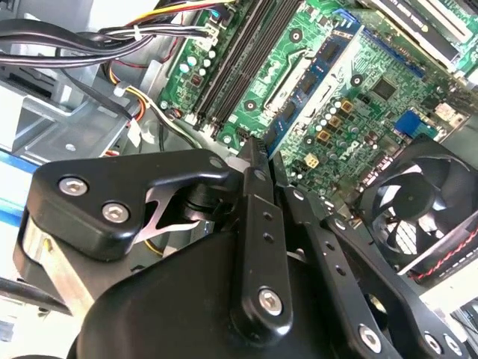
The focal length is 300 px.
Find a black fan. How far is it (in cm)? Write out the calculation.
Location: (422, 197)
Edges: (379, 249), (465, 163)
Span in pixels = sqrt((465 - 379)^2 + (249 - 163)^2) = 122 px
Actual span ≈ 9.4 cm
Distance from the camera = focal length * actual span / span in pixels = 300 * 9.4 / 122 = 23.1 cm
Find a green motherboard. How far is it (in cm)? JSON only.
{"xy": [233, 84], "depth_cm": 27.8}
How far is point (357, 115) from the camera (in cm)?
30.4
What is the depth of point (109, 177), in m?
0.08
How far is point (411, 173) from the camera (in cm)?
25.5
